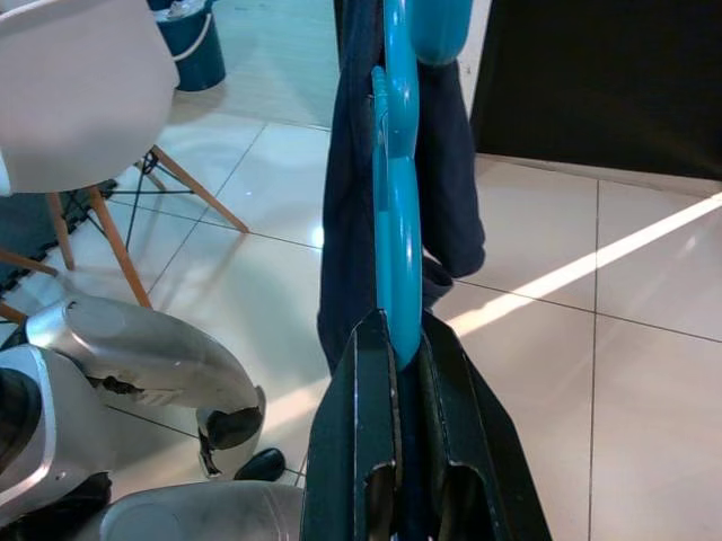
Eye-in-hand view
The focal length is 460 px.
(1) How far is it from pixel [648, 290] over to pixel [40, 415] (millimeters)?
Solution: About 1183 millimeters.
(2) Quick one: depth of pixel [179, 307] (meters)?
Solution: About 1.142 meters.
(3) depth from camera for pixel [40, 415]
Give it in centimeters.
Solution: About 30.1 centimeters.
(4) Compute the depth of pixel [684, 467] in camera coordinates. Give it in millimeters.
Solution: About 867 millimeters.
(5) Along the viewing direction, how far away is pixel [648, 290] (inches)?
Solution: About 42.3 inches.
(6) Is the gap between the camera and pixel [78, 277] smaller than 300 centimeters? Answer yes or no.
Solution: Yes.
